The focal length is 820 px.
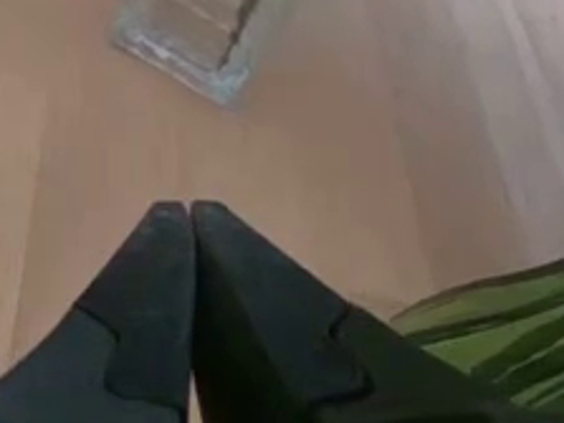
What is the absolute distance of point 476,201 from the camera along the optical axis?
1.109ft

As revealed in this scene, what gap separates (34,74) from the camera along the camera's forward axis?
0.846 feet

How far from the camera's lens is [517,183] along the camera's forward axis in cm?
35.8

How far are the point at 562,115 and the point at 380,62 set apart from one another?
0.319ft

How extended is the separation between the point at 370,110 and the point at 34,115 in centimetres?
14.3

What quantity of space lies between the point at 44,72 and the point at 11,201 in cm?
5.4

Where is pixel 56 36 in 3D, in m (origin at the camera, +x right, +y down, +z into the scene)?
(-0.078, -0.060, 0.273)

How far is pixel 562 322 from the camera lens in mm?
202

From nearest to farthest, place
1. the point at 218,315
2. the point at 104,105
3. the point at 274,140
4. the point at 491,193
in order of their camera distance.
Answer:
the point at 218,315 < the point at 104,105 < the point at 274,140 < the point at 491,193

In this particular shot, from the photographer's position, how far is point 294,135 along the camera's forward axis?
306 millimetres

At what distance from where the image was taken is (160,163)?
26.5cm

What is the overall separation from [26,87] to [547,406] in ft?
0.56

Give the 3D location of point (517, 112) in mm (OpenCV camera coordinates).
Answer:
(101, -45, 388)

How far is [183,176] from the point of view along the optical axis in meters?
0.27

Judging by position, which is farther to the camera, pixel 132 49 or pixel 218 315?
pixel 132 49

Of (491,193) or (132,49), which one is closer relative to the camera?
(132,49)

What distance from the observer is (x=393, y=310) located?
0.928ft

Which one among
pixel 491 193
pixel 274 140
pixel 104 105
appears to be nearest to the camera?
pixel 104 105

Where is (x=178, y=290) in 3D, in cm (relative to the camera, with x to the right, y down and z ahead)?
(-1.1, 0.8, 8.3)

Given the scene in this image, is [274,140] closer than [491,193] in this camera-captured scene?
Yes

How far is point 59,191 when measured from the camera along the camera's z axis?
0.24 meters

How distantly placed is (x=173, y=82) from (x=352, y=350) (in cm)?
22.8
